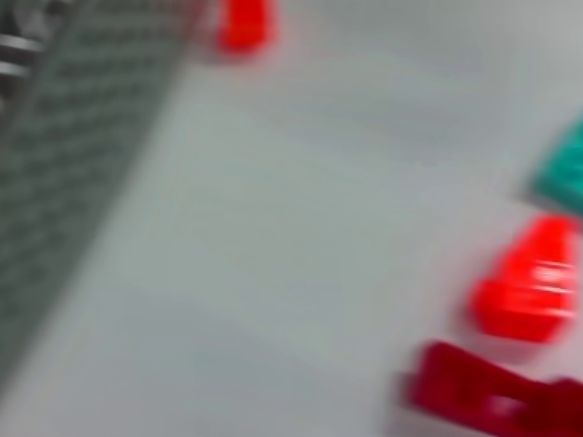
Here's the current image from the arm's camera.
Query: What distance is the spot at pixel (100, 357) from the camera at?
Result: The depth is 24.8 centimeters.
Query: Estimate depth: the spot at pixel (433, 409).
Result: Estimated at 23.8 centimeters.
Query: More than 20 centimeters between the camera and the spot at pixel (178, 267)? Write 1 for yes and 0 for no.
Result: 1
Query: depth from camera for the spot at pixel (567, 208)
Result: Roughly 27.9 centimeters.
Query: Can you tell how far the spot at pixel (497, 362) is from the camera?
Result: Roughly 25.4 centimeters.
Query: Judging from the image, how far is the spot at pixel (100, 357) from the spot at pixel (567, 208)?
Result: That's roughly 14.2 centimeters.
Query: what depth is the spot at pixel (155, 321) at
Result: 25.4 centimeters or so.
